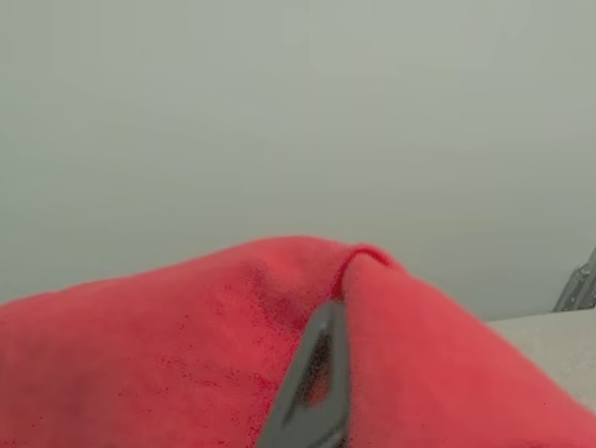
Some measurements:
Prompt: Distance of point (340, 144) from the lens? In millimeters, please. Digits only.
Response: 699

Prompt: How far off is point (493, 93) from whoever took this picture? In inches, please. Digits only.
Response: 30.5

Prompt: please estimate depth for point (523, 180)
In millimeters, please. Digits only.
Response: 904

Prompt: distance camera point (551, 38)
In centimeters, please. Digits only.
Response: 78.1

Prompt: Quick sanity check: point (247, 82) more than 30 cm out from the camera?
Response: Yep.

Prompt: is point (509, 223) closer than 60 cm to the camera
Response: Nope.

